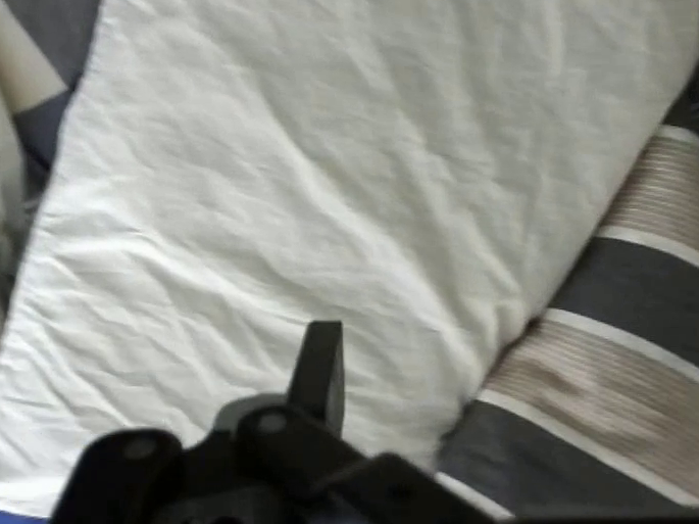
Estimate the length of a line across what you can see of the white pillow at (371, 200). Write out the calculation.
Actual span ≈ 37.7 cm
Edges: (71, 107), (571, 263)
Span in the image = √((571 − 71)² + (263 − 107)²) = 524 px
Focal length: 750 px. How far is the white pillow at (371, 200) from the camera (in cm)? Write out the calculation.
Depth = focal length × actual span ÷ span in the image = 750 × 37.7 ÷ 524 = 54.0 cm
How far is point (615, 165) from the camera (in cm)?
56.3
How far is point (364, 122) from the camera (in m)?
0.50
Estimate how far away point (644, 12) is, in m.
0.52
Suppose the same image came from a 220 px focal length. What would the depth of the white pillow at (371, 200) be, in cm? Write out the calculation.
Depth = focal length × actual span ÷ span in the image = 220 × 37.7 ÷ 524 = 15.8 cm
